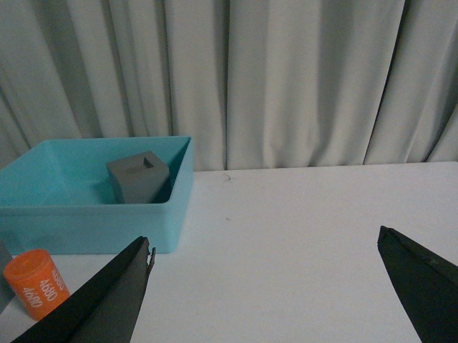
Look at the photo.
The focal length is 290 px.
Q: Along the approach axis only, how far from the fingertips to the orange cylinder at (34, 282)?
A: Still 5.5 inches.
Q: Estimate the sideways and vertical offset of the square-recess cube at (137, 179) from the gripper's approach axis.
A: You'd move 6.4 inches left and 6.9 inches down.
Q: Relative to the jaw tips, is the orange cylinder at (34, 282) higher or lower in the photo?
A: In the photo, the orange cylinder at (34, 282) appears lower than the jaw tips.
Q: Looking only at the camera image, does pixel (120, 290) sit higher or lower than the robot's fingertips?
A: In the camera image, pixel (120, 290) appears lower than the robot's fingertips.
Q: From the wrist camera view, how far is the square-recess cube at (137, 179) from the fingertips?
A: Looks like 16.2 inches.
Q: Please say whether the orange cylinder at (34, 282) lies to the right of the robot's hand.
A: No.
